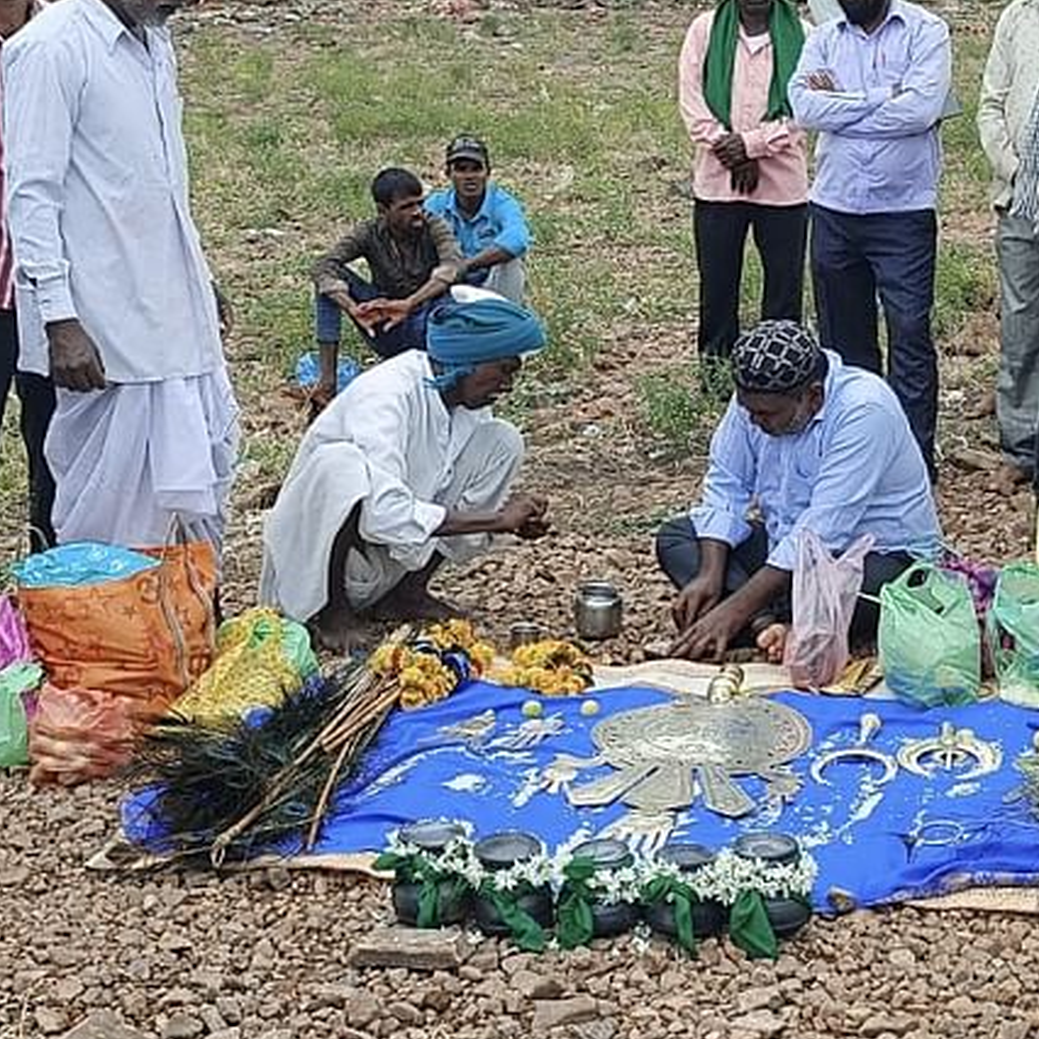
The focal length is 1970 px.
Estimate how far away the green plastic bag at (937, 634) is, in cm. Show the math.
Edge pixels: (927, 561), (927, 707)
True size: about 32.9 cm
Size in the image = 707 - 561 = 146 px
Depth = focal length * true size / size in the image = 1970 * 32.9 / 146 = 443.9 cm
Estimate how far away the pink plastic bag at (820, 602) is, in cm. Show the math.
Edge pixels: (812, 532), (795, 688)
True size: about 37.0 cm
Size in the image = sqrt((812 - 795)^2 + (688 - 532)^2) = 157 px
Depth = focal length * true size / size in the image = 1970 * 37.0 / 157 = 464.3 cm
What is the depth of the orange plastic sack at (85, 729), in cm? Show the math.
Edge pixels: (28, 728), (143, 728)
True size: about 24.8 cm
Size in the image = 143 - 28 = 115 px
Depth = focal length * true size / size in the image = 1970 * 24.8 / 115 = 424.8 cm
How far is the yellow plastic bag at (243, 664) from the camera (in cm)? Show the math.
Edge pixels: (169, 716), (309, 630)
True size: about 36.4 cm
Size in the image = sqrt((309 - 169)^2 + (716 - 630)^2) = 164 px
Depth = focal length * true size / size in the image = 1970 * 36.4 / 164 = 437.2 cm
